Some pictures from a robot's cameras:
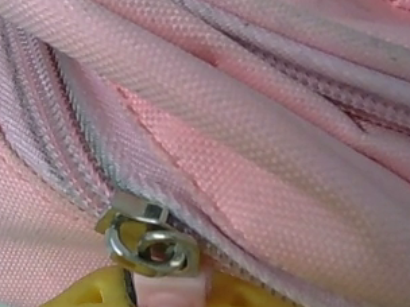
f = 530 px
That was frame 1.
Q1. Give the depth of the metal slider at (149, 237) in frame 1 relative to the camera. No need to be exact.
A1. 0.07 m.

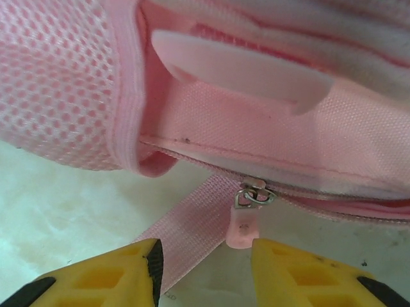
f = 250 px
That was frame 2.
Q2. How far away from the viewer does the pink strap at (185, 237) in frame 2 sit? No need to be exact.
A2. 0.11 m.

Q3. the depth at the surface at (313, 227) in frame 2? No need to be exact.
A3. 0.11 m.

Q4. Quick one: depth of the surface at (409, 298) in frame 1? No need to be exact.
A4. 0.07 m.

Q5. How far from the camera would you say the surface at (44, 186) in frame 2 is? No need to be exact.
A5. 0.13 m.

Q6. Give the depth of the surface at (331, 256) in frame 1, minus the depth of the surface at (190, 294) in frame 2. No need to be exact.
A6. -0.04 m.

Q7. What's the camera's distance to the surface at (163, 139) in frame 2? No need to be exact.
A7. 0.08 m.

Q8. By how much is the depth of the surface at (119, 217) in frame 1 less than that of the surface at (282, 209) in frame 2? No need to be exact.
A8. 0.04 m.

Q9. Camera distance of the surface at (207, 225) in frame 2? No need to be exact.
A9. 0.11 m.

